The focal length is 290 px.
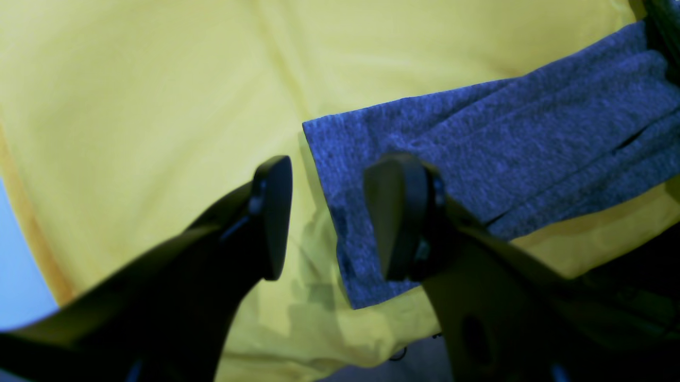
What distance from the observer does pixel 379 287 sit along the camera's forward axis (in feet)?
0.697

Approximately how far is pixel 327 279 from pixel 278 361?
0.071 meters

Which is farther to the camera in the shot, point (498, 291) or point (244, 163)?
point (244, 163)

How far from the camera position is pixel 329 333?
21.9 cm

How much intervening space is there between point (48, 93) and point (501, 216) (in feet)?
1.085

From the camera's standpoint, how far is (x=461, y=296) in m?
0.078

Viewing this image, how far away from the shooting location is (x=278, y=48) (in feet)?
0.677

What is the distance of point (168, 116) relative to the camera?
0.665 feet

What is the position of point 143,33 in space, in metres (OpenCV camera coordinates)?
(-0.141, -0.112, 0.198)

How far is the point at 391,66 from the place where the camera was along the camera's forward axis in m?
0.214

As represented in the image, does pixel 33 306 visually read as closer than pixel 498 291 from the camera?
No

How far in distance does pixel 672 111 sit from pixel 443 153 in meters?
0.192

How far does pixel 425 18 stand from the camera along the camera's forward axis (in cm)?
21.3

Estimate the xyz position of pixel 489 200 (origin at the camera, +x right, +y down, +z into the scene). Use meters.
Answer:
(0.103, 0.005, 0.207)

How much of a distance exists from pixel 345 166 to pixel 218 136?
94mm

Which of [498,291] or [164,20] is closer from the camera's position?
[498,291]

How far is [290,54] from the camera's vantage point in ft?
0.680

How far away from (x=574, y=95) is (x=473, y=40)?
8.9 cm

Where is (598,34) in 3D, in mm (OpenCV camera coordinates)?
(200, -126, 223)

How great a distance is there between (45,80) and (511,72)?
1.102ft

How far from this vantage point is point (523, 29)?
21.9cm
